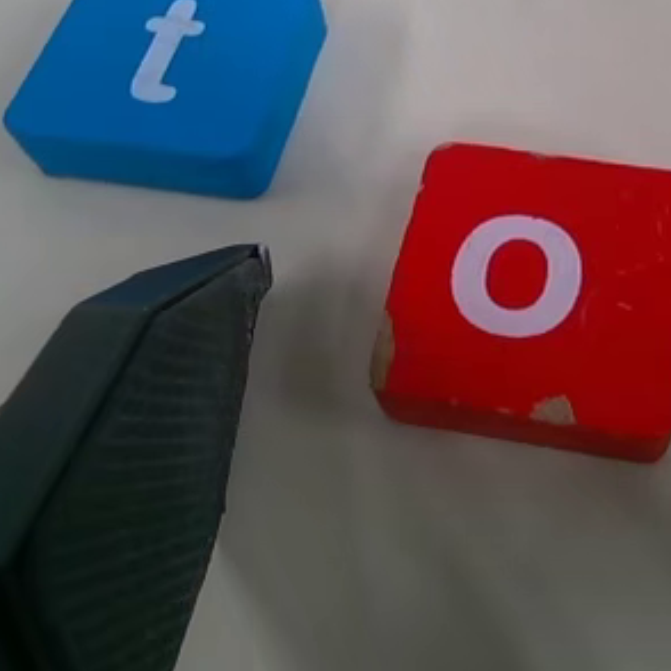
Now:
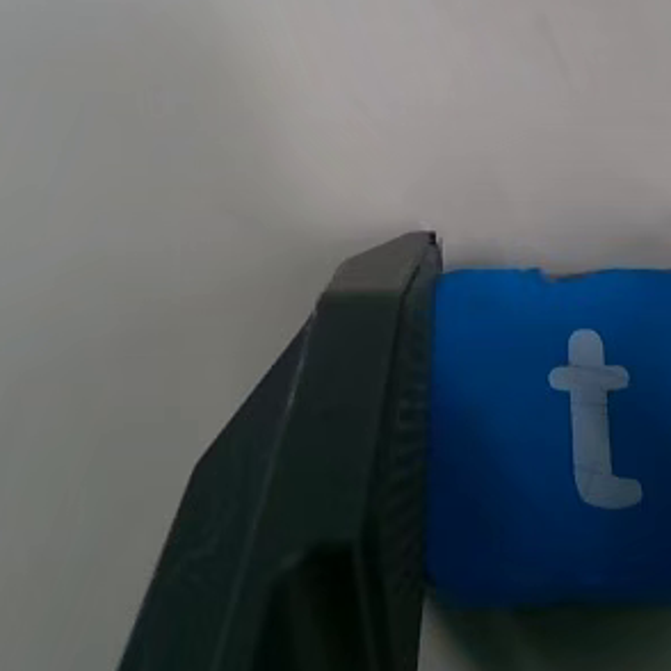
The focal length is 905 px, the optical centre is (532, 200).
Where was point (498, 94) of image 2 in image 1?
out of view
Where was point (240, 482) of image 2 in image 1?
on the gripper
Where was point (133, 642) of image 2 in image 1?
on the gripper
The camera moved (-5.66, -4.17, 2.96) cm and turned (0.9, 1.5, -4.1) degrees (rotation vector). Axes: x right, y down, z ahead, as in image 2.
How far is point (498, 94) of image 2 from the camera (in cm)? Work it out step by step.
Same point in image 1: out of view, so can't triangulate
Depth by eye ≈ 12.1 cm
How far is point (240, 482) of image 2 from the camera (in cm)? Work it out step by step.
Same point in image 1: it moves with the camera, so can't triangulate
Depth by eye ≈ 6.3 cm
